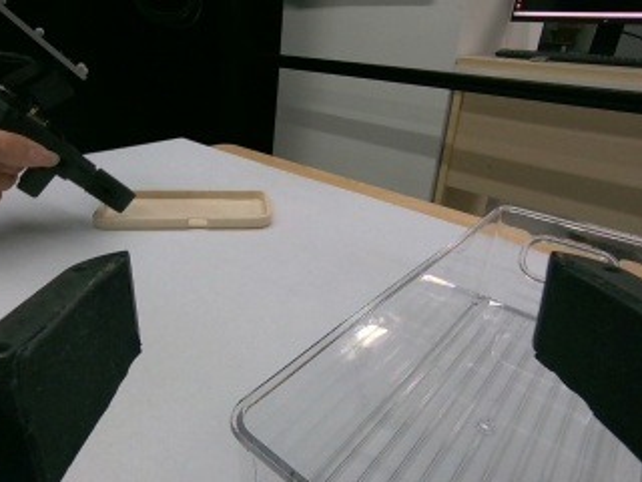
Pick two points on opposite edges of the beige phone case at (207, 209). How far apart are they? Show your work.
Actual span ≈ 17.2 cm
Edge pixels: (95, 211), (269, 208)
Span in pixels = √((269 − 95)² + (211 − 208)²) = 174 px
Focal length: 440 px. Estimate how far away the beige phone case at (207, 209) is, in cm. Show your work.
Depth = focal length × actual span / span in pixels = 440 × 17.2 / 174 = 43.5 cm
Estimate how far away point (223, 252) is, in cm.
37.5
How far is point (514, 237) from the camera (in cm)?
27.5
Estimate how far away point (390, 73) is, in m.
1.21
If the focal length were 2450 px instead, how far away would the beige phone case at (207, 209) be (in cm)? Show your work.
Depth = focal length × actual span / span in pixels = 2450 × 17.2 / 174 = 242.2 cm
